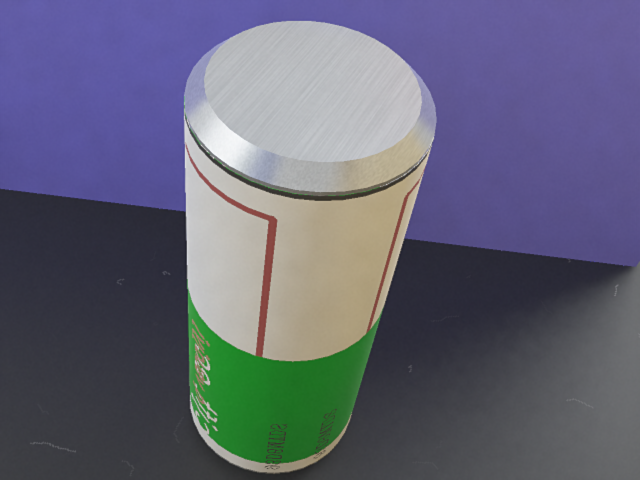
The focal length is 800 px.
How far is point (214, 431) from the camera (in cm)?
23.8
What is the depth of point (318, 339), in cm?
19.1
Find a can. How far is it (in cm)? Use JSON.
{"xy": [293, 230], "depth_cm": 15.9}
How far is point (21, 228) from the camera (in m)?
0.302
